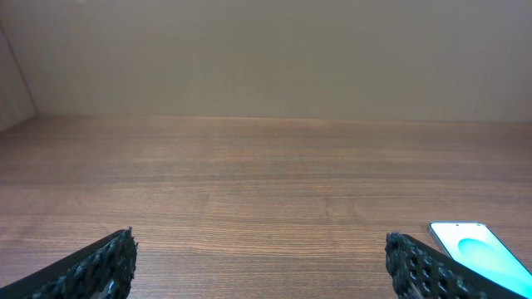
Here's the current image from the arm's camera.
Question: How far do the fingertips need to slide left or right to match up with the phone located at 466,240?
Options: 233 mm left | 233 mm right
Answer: 233 mm right

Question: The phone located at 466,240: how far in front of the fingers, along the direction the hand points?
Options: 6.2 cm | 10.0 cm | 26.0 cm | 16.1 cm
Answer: 16.1 cm

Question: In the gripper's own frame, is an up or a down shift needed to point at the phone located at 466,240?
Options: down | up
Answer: down

